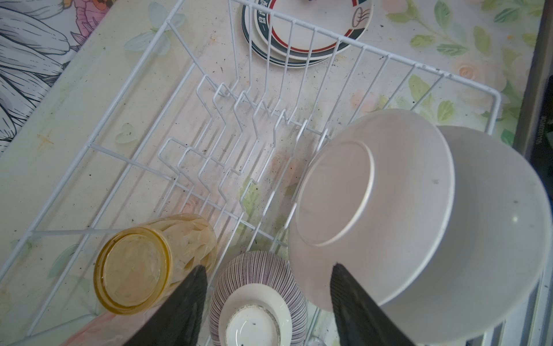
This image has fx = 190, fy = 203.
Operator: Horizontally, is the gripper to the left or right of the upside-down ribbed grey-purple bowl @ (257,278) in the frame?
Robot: right
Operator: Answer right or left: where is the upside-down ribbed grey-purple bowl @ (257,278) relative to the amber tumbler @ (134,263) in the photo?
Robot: right
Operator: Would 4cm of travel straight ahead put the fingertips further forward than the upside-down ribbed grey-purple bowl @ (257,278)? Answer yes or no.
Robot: No.
